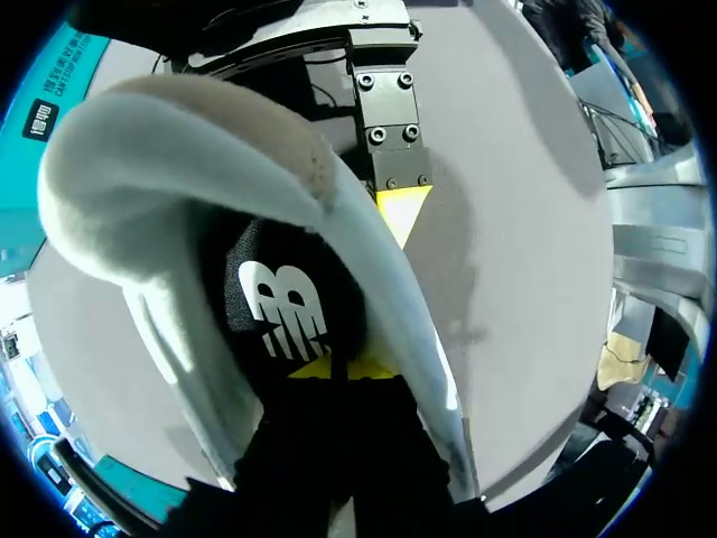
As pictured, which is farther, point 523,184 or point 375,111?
point 523,184

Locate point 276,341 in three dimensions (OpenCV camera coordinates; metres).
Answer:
(-0.036, 0.036, 0.108)

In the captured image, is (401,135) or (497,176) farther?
(497,176)

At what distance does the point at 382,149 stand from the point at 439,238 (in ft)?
0.256

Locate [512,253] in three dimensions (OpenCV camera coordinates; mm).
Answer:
(115, -10, 140)

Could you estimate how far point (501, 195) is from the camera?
13.4cm

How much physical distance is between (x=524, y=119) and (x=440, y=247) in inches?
5.64

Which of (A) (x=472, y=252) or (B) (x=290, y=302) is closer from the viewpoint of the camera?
(B) (x=290, y=302)

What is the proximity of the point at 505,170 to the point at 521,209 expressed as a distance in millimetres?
30

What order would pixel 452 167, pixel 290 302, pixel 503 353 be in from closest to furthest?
pixel 290 302 → pixel 452 167 → pixel 503 353

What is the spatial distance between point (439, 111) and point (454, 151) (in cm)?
3.1

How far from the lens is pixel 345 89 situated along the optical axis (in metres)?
0.119

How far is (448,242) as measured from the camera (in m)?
0.135

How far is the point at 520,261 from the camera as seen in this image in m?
0.141

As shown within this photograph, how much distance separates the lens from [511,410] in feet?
0.528

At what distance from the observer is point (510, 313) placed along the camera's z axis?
0.477 ft

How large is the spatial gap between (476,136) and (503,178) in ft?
0.115

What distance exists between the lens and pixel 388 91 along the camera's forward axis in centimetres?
6.4

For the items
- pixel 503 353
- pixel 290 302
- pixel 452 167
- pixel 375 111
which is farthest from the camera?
pixel 503 353

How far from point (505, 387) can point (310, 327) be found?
0.587 ft

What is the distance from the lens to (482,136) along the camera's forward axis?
0.128m

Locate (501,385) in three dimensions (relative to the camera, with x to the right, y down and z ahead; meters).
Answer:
(0.129, 0.100, 0.154)

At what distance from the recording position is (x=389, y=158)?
71 mm
